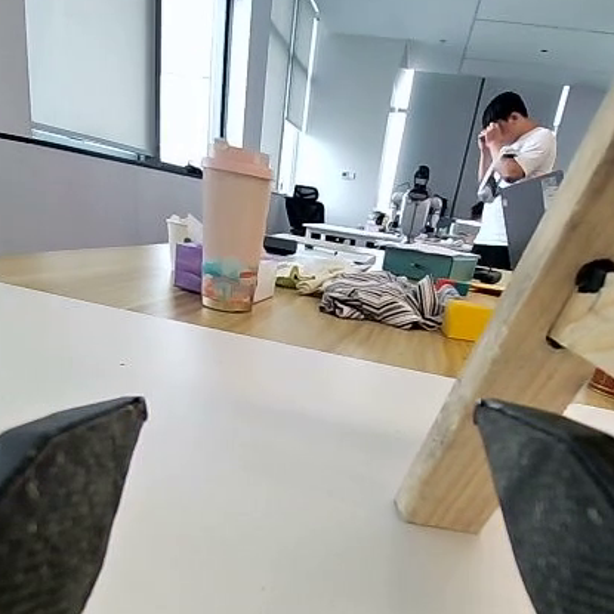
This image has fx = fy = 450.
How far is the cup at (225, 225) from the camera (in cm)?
53.4
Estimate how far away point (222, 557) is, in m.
0.169
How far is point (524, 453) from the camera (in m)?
0.078
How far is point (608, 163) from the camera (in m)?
0.124
